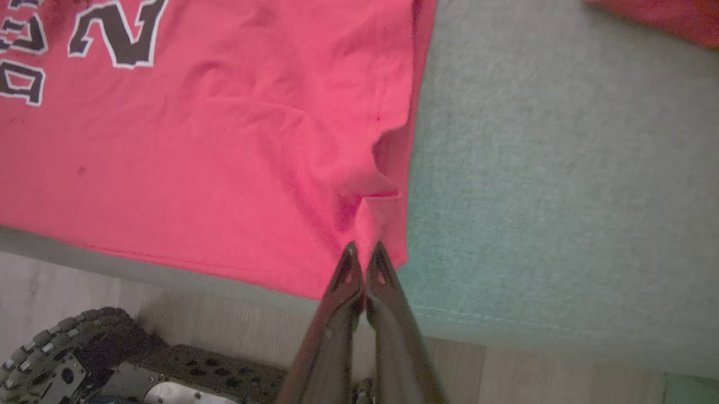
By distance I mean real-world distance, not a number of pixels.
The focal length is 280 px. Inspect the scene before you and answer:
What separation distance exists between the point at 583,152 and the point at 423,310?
0.110 metres

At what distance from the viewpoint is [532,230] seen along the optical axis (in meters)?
0.133

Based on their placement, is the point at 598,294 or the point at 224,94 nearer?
the point at 598,294

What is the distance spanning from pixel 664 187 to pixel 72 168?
31.9 centimetres

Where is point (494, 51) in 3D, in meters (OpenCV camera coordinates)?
(0.066, -0.072, 0.133)

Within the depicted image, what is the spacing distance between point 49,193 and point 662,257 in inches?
13.29

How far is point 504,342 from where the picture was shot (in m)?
0.143

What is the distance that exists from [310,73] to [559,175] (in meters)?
0.132

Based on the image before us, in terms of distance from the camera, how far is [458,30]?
13.5 cm

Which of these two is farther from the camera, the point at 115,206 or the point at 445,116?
the point at 115,206

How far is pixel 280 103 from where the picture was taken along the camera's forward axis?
0.473ft

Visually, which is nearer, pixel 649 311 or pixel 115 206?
pixel 649 311

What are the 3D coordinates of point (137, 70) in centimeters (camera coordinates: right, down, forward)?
(-13.4, -7.9, 16.3)

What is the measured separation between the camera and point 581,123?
0.128 m

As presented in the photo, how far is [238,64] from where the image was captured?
149mm

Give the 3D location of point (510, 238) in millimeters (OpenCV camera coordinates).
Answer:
(74, 18, 136)

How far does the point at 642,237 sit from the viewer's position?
122mm

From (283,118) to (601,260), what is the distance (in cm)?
16.8

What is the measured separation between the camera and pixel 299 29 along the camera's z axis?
146 mm

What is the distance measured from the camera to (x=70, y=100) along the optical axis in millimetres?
169

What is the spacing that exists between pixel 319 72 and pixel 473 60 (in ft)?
0.251
